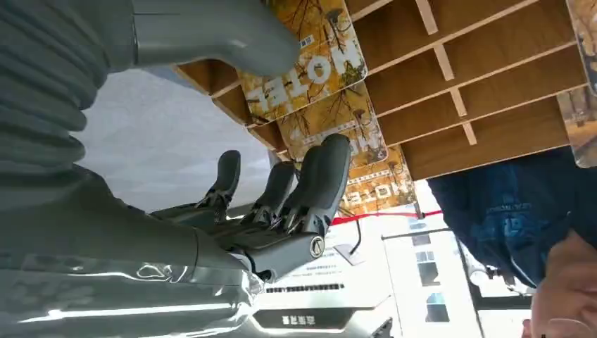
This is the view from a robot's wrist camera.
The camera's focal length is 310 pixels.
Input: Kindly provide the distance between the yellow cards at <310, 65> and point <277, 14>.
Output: 0.025 meters
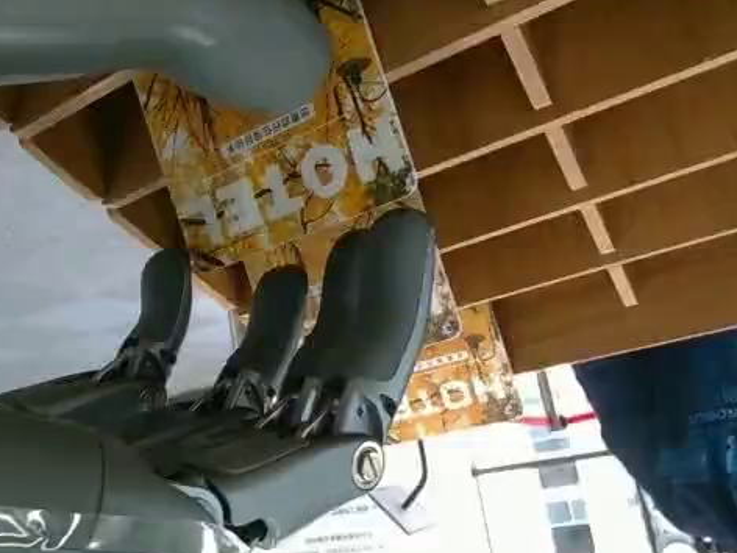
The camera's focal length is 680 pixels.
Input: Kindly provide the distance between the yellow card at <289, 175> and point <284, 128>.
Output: 0.009 meters
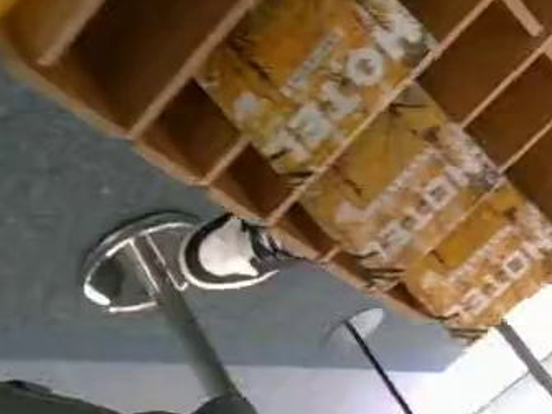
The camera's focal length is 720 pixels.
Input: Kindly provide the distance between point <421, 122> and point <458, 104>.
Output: 0.013 meters
